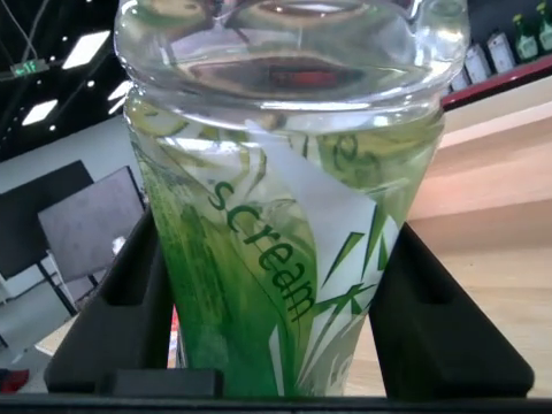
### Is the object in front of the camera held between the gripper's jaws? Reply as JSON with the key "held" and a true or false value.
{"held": true}

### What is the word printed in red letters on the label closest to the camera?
The letters are green, not red; they read "scream".

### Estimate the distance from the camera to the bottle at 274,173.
2.8in.

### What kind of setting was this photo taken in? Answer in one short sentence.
It is an indoor room with a dark ceiling and bright rectangular lights.

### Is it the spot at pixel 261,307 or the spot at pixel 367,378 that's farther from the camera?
The spot at pixel 367,378.

